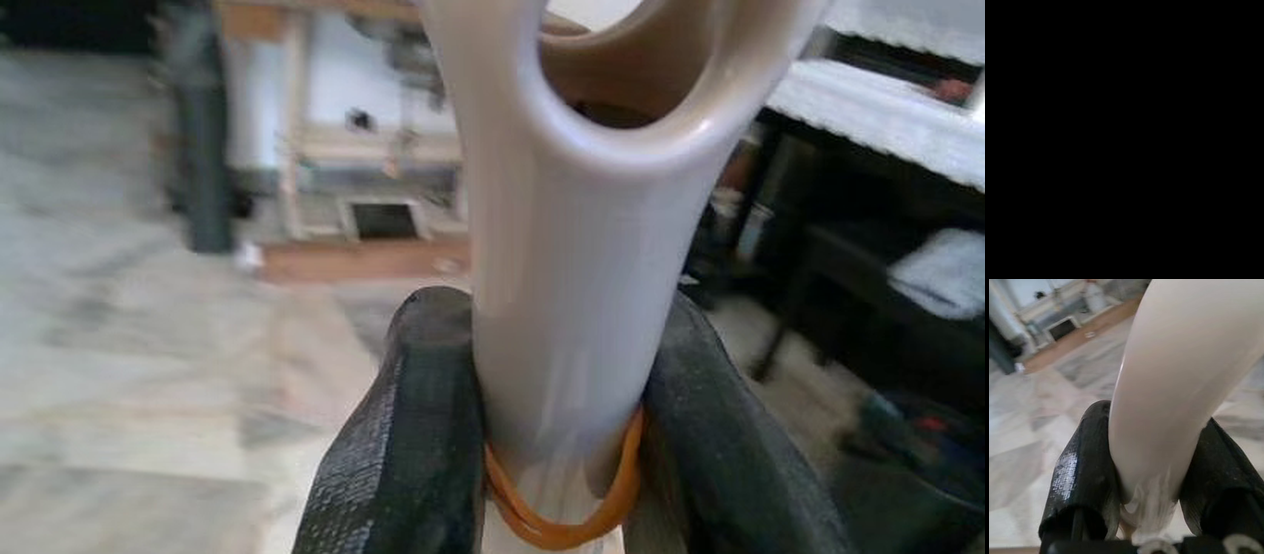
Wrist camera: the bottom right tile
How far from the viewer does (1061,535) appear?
0.08 m

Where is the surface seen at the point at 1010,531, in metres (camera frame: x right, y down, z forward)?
(-0.428, 0.422, 0.834)

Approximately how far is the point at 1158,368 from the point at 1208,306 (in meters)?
0.02

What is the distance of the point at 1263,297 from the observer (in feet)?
0.21

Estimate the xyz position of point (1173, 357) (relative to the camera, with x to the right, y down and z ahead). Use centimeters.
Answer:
(1.5, -1.9, 7.6)

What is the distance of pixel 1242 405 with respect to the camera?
0.89 meters

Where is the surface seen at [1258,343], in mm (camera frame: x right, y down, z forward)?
(39, -21, 70)

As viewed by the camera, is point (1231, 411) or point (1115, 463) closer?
point (1115, 463)

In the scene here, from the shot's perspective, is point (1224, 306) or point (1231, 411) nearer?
point (1224, 306)

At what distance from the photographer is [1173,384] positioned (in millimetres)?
79

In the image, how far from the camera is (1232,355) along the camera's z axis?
7.1 centimetres

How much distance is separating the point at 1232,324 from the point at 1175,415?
0.110ft

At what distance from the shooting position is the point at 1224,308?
0.07 metres

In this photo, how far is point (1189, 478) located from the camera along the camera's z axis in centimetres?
7.3

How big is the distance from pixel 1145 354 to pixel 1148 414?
22 mm

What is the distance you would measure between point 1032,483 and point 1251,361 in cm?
100.9

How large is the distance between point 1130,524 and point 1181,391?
48mm

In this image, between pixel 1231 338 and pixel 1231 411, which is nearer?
pixel 1231 338

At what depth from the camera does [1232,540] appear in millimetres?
85

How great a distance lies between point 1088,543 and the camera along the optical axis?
0.08m

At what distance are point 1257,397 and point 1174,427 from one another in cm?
93.4
